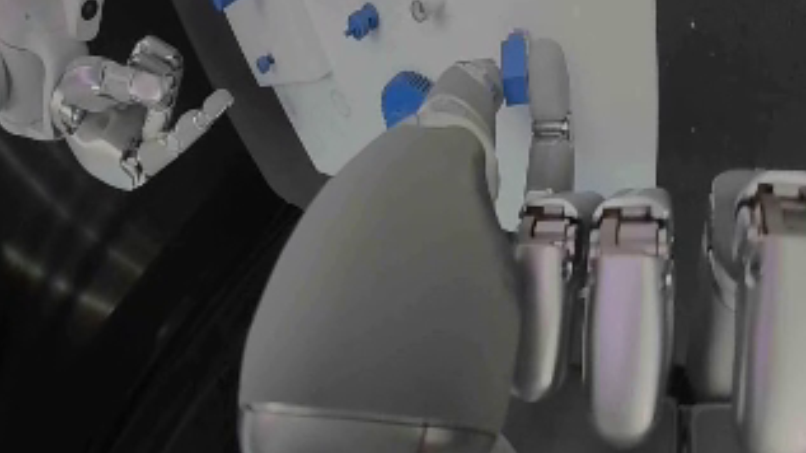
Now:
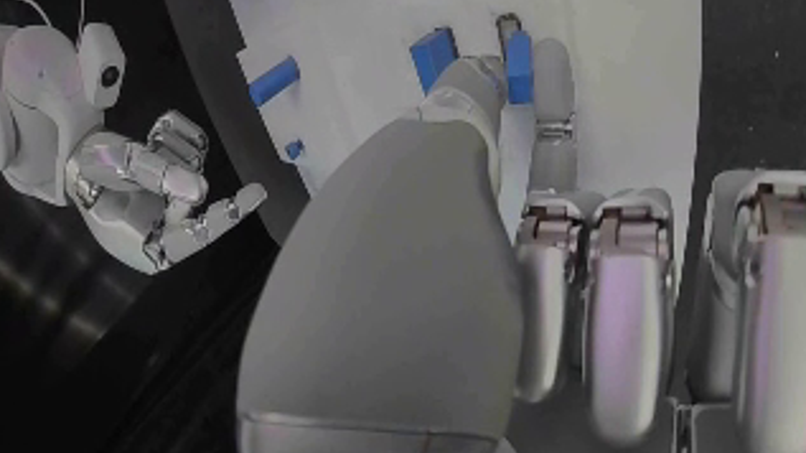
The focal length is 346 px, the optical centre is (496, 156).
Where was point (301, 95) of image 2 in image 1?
[265, 4]
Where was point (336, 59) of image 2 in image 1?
out of view
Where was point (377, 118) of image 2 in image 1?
[332, 5]
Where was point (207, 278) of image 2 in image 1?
[216, 241]
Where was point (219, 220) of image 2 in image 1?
[189, 129]
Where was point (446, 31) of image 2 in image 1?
out of view
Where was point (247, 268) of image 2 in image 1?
[256, 228]
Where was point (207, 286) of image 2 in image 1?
[216, 249]
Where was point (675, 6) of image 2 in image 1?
out of view
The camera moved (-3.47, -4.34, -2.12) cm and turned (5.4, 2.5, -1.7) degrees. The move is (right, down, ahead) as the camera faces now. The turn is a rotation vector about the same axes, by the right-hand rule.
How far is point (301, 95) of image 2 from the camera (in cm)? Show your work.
In image 1: (265, 4)
Lens distortion: too large to triangulate
Depth ≈ 24.7 cm
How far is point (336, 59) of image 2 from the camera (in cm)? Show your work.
In image 1: out of view, so can't triangulate
Depth ≈ 22.4 cm
